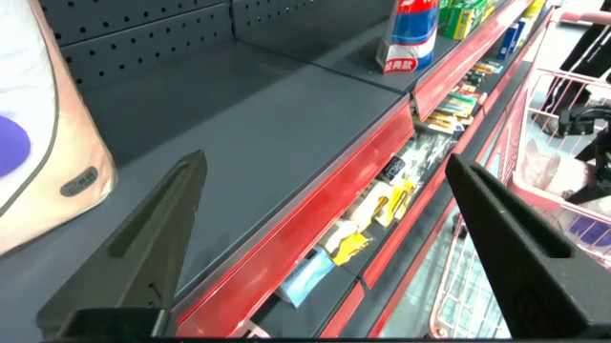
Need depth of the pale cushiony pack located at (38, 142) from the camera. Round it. Its depth is about 20 cm.
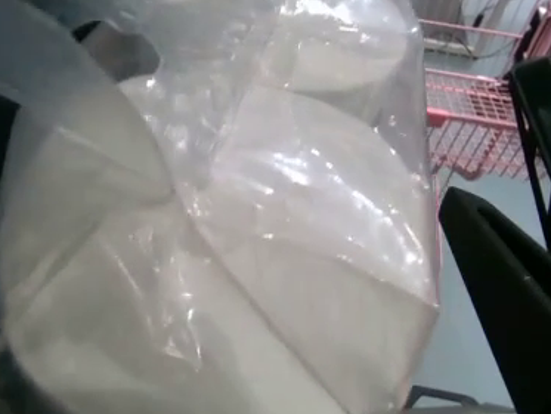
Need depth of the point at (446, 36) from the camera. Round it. Its depth is about 245 cm.
